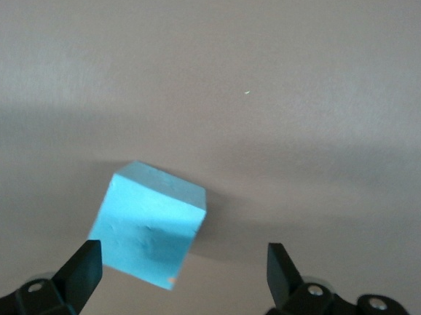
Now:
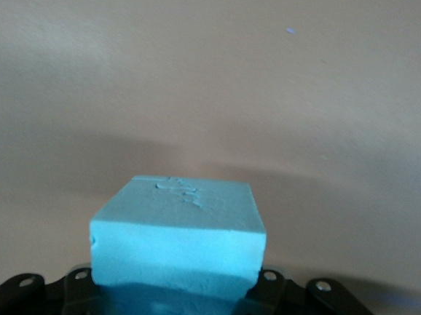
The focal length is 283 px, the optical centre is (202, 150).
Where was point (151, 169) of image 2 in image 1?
[49, 132]
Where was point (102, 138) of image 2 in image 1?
out of view
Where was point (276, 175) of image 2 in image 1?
[195, 121]
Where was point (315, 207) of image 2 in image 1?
[248, 155]
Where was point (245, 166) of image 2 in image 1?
[157, 115]
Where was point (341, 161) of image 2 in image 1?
[269, 94]
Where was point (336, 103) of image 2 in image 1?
[250, 27]
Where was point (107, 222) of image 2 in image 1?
moved
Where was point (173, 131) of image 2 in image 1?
[68, 82]
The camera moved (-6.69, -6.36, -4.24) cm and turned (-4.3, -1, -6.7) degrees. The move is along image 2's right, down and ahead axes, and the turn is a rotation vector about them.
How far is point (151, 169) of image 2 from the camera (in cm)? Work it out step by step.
Same point in image 1: (49, 132)
Lens distortion: small
Without the rotation = (49, 132) rotated by (4.3, 1, 6.7) degrees = (58, 93)
Shift in x = 58 - 151 = -93 px
Pixels from centre = 58 - 202 = -144 px
Depth = (focal length × move right - pixels from centre × move ahead) / shift = (283 × (-6.69) - (-144) × (-4.24)) / (-93) = (-1893.27 - 610.56) / (-93) = -2503.83 / (-93) = 26.9 cm
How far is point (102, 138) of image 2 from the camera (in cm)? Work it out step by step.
Same point in image 1: out of view, so can't triangulate
Depth ≈ 26.3 cm
